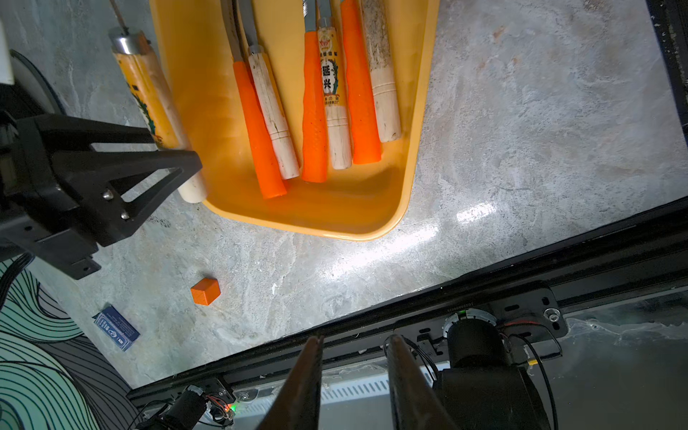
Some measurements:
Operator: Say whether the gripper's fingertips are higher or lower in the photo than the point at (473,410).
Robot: Higher
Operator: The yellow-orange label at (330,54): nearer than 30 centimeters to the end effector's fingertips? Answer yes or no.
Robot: Yes
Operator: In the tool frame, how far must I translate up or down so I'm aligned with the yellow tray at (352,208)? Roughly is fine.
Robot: 3 centimeters down
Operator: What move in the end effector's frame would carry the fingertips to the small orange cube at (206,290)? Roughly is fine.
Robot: 24 centimeters to the left, 20 centimeters down and 24 centimeters forward
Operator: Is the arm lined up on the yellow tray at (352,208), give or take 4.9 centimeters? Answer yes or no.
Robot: Yes
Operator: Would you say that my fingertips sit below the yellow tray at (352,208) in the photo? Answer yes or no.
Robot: Yes
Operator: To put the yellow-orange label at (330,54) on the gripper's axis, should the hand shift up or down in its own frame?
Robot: Up
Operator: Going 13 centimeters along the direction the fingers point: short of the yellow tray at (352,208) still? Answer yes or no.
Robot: Yes
